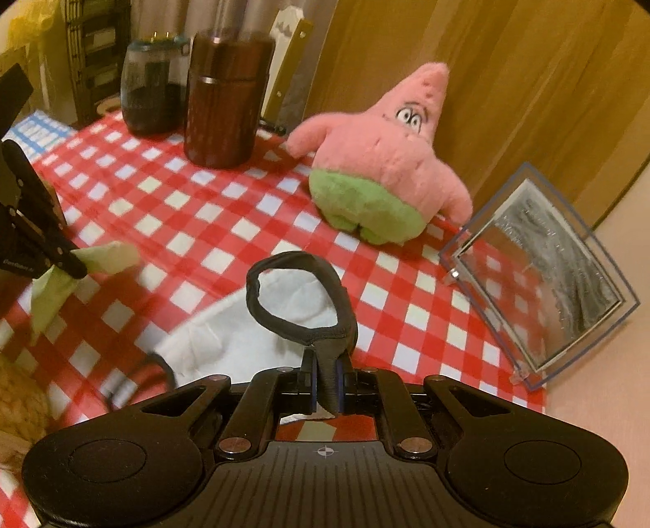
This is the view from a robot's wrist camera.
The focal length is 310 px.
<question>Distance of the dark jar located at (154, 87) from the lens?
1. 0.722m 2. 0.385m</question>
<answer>2</answer>
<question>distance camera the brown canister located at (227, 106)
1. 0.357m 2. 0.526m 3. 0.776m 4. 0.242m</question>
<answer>1</answer>
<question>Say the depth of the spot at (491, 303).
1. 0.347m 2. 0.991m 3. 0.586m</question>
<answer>1</answer>
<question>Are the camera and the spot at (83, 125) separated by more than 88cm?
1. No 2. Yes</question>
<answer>2</answer>
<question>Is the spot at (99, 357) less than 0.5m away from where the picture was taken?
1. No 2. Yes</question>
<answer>2</answer>
